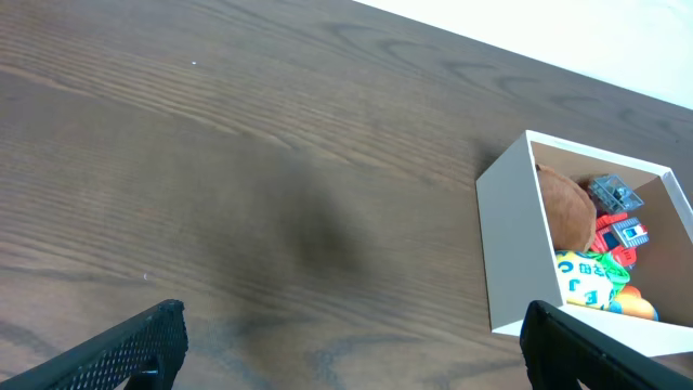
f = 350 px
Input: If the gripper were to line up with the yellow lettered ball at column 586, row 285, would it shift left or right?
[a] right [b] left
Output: [a] right
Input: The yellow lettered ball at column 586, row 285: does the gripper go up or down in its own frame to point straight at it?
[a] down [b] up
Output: [a] down
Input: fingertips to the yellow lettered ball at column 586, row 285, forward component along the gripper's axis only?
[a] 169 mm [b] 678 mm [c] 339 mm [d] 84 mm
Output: [a] 169 mm
